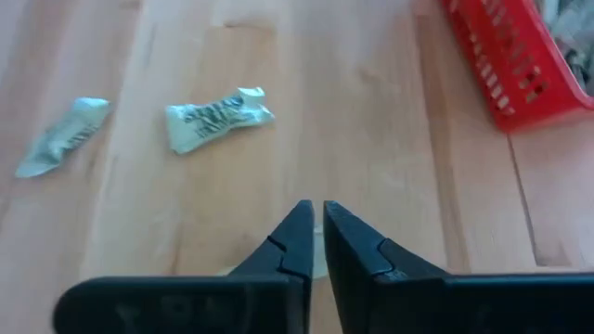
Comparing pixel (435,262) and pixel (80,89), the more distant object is pixel (80,89).
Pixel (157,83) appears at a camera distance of 17.7 cm.
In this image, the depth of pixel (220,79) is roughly 17.8 cm.
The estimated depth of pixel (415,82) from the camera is 17.9 cm.
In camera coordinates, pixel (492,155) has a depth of 16.4 cm.
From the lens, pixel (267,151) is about 16.4 cm away.
